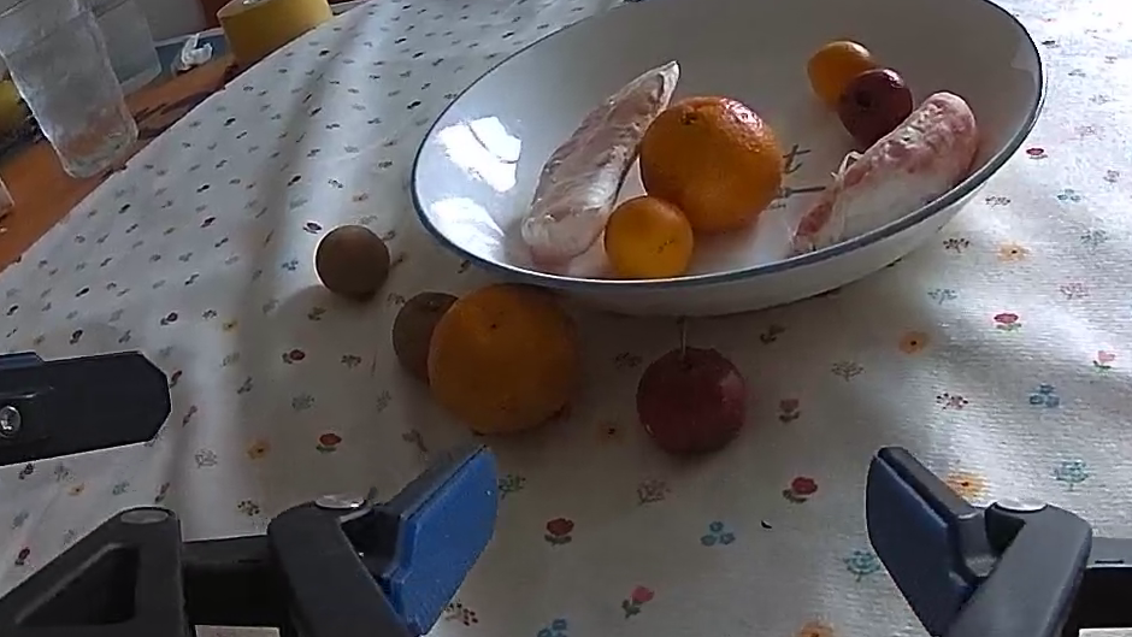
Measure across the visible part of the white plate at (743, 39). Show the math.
Physical size ≈ 18.9 cm
Opposite edges: (416, 209), (1042, 83)
Apparent size = √((1042 − 416)² + (209 − 83)²) = 639 px
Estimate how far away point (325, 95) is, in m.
0.46
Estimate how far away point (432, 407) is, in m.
0.24
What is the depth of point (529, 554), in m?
0.20
